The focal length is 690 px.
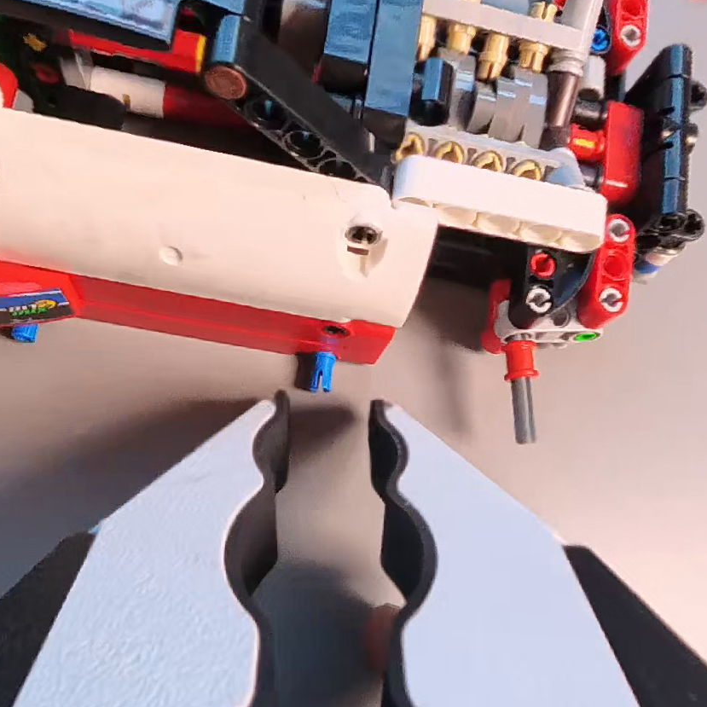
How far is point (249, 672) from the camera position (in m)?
0.069

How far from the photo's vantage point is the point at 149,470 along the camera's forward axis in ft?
0.481

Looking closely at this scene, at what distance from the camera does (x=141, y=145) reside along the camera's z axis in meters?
0.117

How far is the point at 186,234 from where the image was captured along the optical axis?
12.1 cm

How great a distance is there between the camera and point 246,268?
4.92 inches
